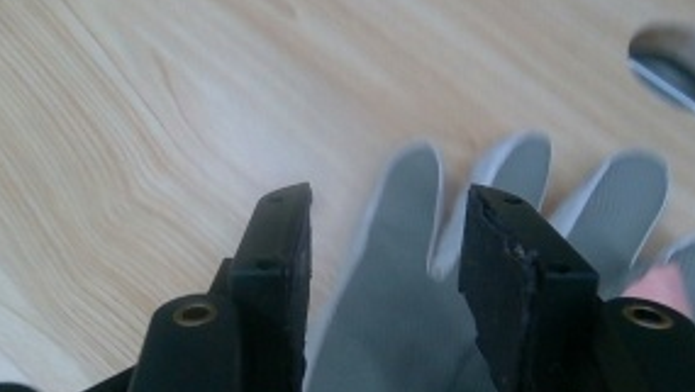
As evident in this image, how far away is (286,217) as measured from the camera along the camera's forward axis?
0.09 metres

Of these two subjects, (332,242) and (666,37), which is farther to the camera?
(666,37)

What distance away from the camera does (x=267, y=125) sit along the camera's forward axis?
0.21 metres

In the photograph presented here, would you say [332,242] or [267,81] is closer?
[332,242]

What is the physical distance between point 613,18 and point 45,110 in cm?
25.1

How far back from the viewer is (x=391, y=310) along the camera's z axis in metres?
0.14

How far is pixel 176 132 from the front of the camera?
0.667 feet

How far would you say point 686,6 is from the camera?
0.26 metres

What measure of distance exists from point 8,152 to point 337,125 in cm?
12.4

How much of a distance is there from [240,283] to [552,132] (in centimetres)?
17.8

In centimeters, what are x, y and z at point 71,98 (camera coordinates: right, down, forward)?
(-10.9, -3.8, 20.7)

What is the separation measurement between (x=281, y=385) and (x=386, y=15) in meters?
0.20

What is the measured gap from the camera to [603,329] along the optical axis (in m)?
0.07

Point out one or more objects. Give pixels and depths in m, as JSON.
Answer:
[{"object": "grey-and-pink glove", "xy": [403, 364], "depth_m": 0.135}]

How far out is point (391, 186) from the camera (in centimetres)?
17.5

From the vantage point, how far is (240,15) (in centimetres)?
23.3

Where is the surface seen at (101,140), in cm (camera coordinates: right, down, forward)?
(-9.4, -2.1, 19.9)

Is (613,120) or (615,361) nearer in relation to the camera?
(615,361)
